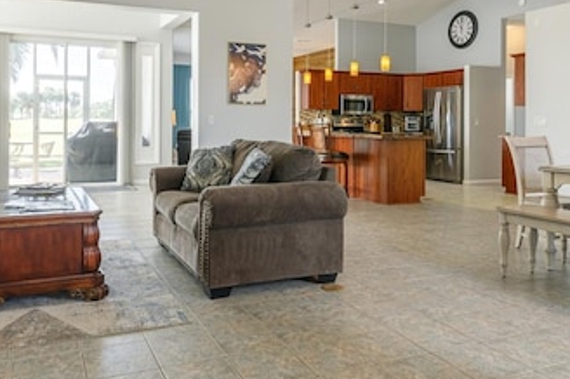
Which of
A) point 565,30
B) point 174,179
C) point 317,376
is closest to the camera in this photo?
point 317,376

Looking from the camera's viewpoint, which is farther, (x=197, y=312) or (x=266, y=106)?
(x=266, y=106)

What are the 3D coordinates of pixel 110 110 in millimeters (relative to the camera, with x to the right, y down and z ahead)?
(-2969, -1342, 8105)

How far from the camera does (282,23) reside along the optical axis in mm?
6539

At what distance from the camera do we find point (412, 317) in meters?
3.08

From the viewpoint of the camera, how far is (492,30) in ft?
31.0

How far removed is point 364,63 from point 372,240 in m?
6.49

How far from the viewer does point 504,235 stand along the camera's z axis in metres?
3.86

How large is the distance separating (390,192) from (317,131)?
7.28ft

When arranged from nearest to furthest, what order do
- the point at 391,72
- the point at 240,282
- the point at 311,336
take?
the point at 311,336 → the point at 240,282 → the point at 391,72

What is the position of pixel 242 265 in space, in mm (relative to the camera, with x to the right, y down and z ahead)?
(-287, 470, 3289)

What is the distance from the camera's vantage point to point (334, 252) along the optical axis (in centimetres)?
359

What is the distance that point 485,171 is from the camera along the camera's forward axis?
10.1 meters

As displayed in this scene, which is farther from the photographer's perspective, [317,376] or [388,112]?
[388,112]

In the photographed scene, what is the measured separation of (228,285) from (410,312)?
3.64 ft

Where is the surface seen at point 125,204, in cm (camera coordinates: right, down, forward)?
(-215, 18, 663)

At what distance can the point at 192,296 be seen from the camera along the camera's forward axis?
129 inches

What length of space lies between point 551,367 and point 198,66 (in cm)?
484

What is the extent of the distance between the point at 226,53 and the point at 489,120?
5.91m

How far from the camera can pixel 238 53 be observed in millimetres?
6315

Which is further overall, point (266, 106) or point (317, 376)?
point (266, 106)

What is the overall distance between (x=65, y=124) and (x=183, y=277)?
208 inches

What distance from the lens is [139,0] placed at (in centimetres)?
561
